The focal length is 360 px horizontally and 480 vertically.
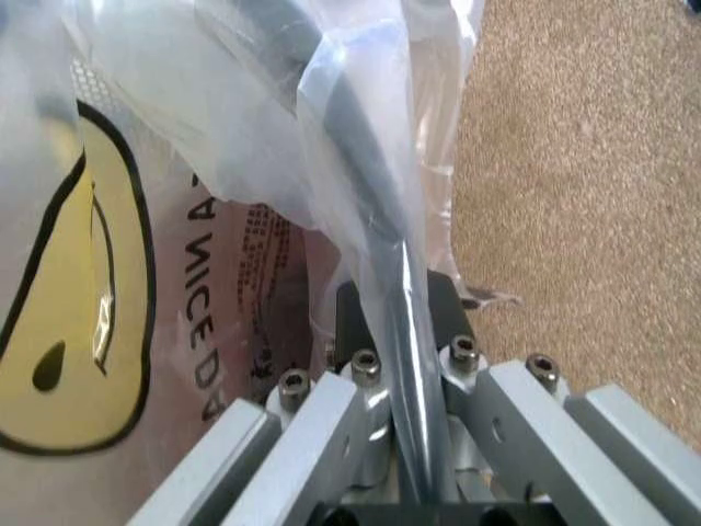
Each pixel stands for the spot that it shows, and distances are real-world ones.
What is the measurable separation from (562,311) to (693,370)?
9.9 centimetres

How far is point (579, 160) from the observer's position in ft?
1.16

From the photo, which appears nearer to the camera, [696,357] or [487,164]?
[696,357]

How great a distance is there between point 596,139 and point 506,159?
0.273 ft

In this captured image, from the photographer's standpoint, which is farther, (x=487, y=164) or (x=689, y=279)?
(x=487, y=164)

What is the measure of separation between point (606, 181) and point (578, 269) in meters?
0.07

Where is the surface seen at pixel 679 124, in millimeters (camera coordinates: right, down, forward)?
(310, -99, 327)

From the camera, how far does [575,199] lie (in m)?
0.35

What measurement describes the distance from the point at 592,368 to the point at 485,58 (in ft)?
0.90

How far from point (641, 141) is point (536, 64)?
0.389 ft

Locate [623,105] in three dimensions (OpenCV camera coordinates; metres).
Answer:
(0.274, -0.119, 0.347)

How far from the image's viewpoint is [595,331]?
12.60 inches

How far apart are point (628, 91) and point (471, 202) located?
6.62 inches

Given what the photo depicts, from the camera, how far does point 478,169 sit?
0.39 m

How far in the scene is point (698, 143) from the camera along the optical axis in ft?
1.05

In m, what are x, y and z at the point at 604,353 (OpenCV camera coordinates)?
(0.230, 0.059, 0.314)

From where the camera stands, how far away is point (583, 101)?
36.2 centimetres

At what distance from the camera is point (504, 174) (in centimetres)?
37.7

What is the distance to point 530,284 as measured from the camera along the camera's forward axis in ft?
1.14

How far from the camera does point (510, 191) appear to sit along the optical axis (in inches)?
14.63
